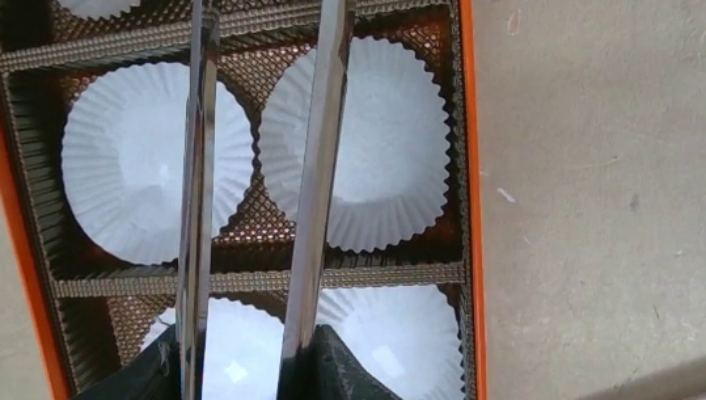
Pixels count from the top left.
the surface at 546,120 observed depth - 255 mm.
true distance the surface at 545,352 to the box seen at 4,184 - 260 mm.
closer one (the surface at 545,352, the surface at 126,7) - The surface at 126,7.
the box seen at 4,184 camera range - 229 mm.
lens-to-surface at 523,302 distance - 273 mm.
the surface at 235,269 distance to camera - 243 mm.
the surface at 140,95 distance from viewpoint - 255 mm.
